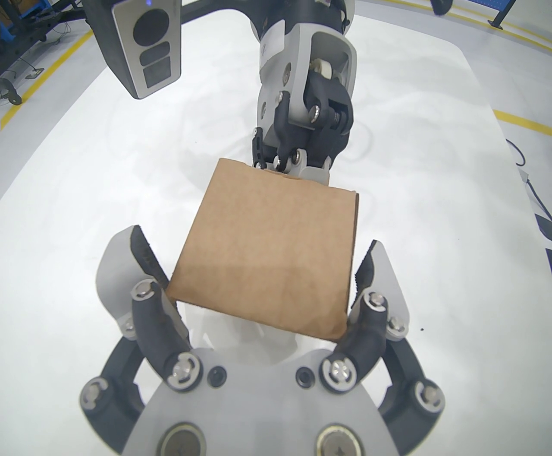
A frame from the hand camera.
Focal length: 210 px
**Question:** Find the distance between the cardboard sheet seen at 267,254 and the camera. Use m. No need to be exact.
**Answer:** around 0.10 meters

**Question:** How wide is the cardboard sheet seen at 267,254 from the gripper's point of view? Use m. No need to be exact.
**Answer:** around 0.08 meters

